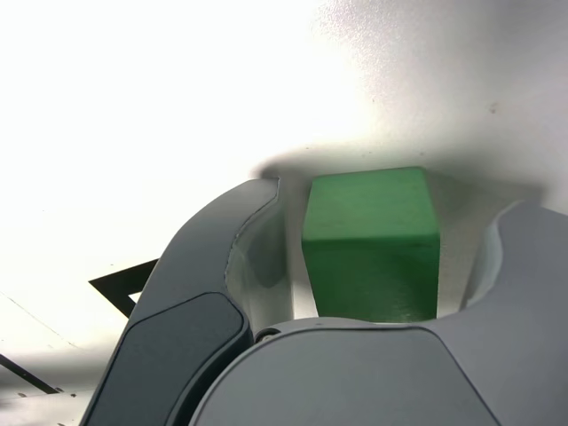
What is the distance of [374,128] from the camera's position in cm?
12.1

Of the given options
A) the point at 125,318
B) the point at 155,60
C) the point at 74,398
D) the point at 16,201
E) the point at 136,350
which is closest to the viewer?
the point at 136,350

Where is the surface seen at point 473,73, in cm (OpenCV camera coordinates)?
(5.9, -4.3, 10.5)

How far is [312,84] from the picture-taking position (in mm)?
116

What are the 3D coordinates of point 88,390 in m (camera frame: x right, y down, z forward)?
(-0.176, 0.162, 0.313)

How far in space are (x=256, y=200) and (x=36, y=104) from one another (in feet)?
0.356

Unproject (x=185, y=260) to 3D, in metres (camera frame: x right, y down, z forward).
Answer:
(-0.023, 0.011, 0.085)

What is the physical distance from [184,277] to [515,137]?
11.3cm

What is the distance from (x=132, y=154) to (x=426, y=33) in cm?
11.9

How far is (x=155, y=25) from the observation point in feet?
0.373

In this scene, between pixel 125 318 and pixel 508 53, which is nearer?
pixel 508 53

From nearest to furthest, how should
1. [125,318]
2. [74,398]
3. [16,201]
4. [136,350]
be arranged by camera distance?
[136,350] → [16,201] → [125,318] → [74,398]

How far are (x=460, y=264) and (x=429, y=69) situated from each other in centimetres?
8.6

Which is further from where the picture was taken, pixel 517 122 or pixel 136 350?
pixel 517 122

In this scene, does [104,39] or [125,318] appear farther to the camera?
[125,318]

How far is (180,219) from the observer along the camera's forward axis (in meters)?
0.164

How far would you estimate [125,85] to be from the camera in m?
0.129

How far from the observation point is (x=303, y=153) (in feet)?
0.432

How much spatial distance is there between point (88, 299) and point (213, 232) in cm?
17.4

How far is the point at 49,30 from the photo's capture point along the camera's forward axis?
0.122 metres

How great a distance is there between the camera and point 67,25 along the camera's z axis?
0.119 m

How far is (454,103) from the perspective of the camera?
0.363ft

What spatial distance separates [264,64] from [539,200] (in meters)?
0.109
